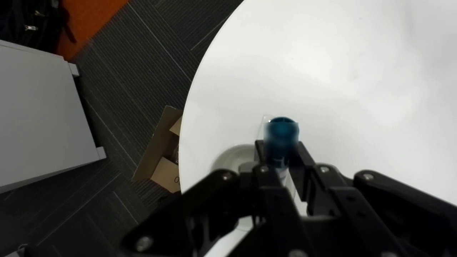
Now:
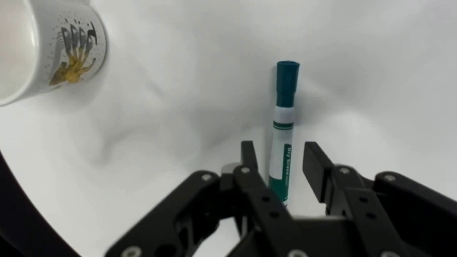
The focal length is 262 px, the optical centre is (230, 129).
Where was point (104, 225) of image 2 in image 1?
out of view
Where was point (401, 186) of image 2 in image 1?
on the gripper
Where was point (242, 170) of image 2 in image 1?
on the gripper
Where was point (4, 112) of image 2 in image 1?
hidden
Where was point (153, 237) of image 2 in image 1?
on the gripper
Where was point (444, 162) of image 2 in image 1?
out of view
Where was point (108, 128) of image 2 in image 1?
hidden
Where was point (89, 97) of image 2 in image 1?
hidden
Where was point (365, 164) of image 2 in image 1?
out of view
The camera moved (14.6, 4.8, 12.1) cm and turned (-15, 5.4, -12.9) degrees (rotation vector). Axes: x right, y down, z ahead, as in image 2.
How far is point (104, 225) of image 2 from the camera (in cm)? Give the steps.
Match in image 1: out of view, so can't triangulate
Estimated depth ≈ 29.6 cm
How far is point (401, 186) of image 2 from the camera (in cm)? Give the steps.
Match in image 1: it moves with the camera, so can't triangulate
Estimated depth ≈ 11.2 cm
